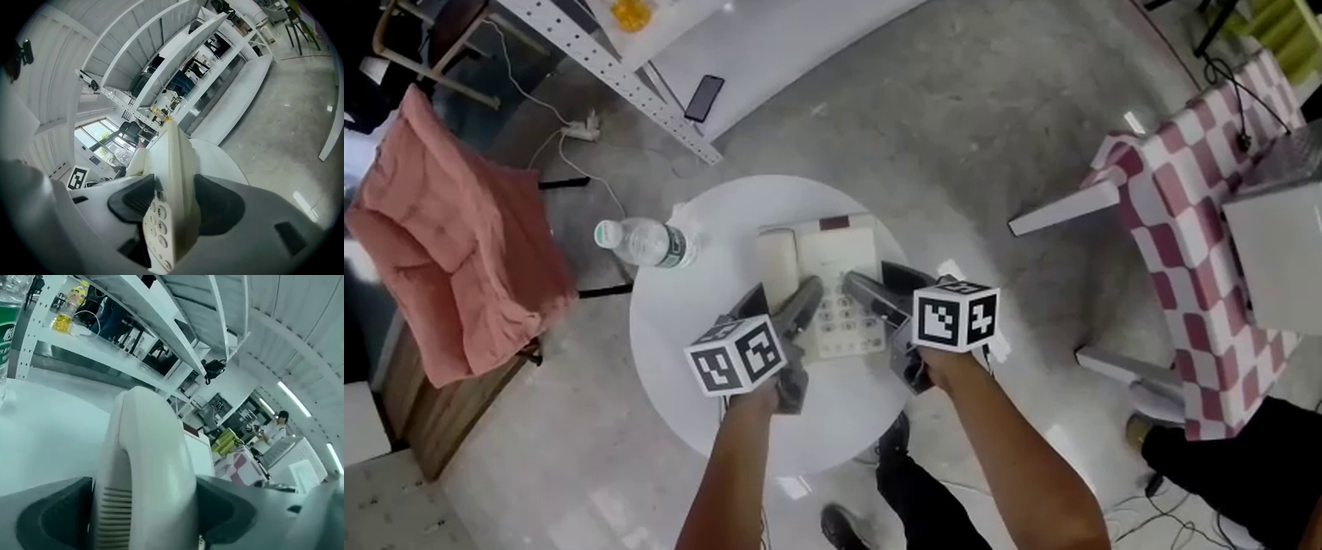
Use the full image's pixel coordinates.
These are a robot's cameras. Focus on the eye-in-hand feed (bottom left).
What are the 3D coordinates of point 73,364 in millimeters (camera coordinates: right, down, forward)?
(-918, -485, 939)

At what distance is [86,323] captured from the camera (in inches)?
67.84

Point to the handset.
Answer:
(141, 499)

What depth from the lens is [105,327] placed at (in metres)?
1.275

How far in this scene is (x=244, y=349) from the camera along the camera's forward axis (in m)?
3.827

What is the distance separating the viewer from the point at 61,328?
1.092ft

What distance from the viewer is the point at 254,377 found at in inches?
182.18

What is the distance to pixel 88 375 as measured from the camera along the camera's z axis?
1109 mm

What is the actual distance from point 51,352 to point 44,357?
71 millimetres

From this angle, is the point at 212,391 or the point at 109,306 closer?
the point at 109,306

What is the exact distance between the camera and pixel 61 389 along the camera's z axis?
28.59 inches

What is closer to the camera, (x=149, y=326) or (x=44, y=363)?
(x=44, y=363)

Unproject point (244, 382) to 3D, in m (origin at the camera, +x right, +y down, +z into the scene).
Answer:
(2.786, -1.118, 4.747)

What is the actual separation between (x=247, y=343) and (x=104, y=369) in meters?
4.037

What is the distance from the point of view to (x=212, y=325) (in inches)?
47.65

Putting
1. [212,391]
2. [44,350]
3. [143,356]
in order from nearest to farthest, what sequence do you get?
[44,350] → [143,356] → [212,391]

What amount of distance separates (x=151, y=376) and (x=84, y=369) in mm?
715

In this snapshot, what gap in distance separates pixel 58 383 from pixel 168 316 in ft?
3.116
